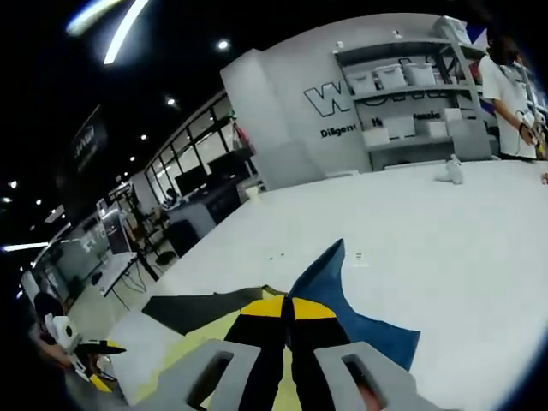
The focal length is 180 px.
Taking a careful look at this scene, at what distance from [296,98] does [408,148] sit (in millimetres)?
1637

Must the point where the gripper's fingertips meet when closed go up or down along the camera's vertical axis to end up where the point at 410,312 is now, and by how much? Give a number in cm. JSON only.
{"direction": "down", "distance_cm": 9.8}

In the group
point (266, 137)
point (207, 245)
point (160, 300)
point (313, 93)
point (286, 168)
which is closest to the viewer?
point (160, 300)

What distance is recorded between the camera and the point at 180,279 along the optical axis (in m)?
0.536

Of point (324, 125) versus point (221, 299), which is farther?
point (324, 125)

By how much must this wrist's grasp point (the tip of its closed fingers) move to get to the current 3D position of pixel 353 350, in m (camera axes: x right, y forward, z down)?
(0.014, -0.078, -0.006)

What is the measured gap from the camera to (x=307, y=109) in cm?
220.3

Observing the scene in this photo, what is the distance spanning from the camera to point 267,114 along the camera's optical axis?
88.54 inches

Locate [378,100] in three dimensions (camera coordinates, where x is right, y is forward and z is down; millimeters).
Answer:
(1200, 1745, -1450)

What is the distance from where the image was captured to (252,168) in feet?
8.810

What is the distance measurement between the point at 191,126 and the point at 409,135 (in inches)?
175.47

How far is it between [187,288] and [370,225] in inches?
22.50

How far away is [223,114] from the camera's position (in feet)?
10.639

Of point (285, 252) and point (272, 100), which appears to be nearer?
point (285, 252)

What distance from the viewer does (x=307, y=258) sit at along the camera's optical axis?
1.426ft

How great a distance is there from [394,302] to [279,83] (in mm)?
2786

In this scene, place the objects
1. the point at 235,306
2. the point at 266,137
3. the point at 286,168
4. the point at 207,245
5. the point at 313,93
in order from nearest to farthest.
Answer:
the point at 235,306 < the point at 207,245 < the point at 286,168 < the point at 313,93 < the point at 266,137

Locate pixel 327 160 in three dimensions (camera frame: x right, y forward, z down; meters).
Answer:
(0.612, 2.452, -0.768)

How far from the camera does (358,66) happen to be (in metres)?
1.560

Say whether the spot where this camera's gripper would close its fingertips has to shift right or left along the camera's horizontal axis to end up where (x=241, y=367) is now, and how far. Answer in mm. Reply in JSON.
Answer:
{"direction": "left", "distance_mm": 26}

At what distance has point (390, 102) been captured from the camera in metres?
1.686

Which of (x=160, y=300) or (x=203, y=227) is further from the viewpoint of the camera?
(x=203, y=227)

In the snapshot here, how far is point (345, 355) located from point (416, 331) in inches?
9.27

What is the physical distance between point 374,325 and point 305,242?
1.024 ft

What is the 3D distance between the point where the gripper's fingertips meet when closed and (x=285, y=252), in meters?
0.365

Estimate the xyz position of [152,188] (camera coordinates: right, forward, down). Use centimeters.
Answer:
(-448.7, 498.4, -88.6)

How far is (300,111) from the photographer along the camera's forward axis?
2253mm
